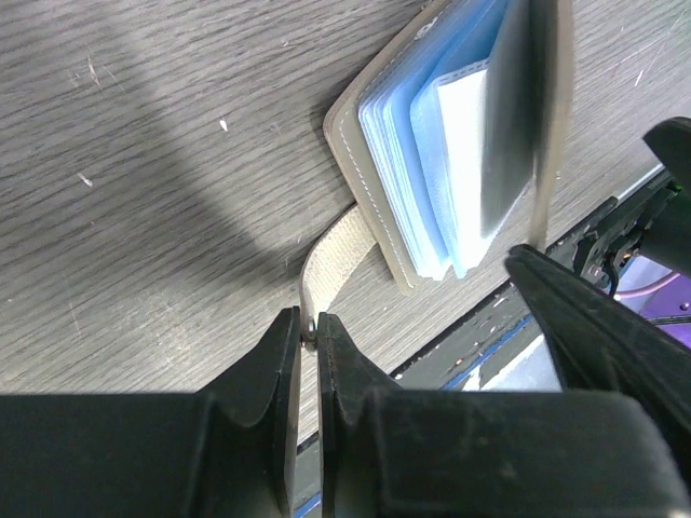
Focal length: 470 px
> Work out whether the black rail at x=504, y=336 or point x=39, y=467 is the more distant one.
black rail at x=504, y=336
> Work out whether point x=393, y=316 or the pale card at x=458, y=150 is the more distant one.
point x=393, y=316
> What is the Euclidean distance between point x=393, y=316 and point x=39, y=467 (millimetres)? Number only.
201
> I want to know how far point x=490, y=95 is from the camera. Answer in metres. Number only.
0.138
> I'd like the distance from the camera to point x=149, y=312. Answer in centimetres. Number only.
12.8
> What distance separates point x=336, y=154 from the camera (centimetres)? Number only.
13.9
